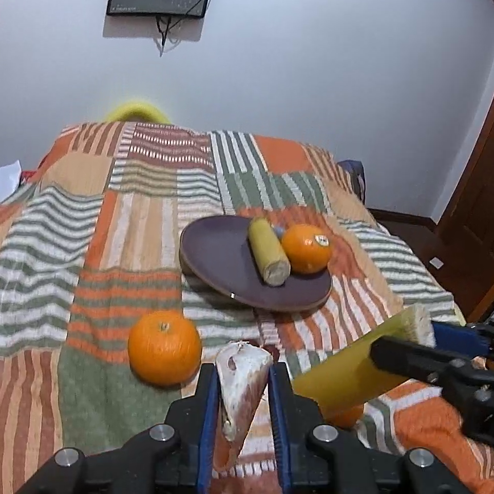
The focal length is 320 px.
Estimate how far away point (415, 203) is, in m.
1.974
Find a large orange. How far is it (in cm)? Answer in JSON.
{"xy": [163, 342], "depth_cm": 23.9}
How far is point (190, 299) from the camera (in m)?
0.330
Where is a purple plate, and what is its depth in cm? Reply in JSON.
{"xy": [214, 249], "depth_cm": 38.9}
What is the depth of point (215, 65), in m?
1.105
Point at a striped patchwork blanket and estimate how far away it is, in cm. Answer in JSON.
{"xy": [29, 296], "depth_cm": 26.7}
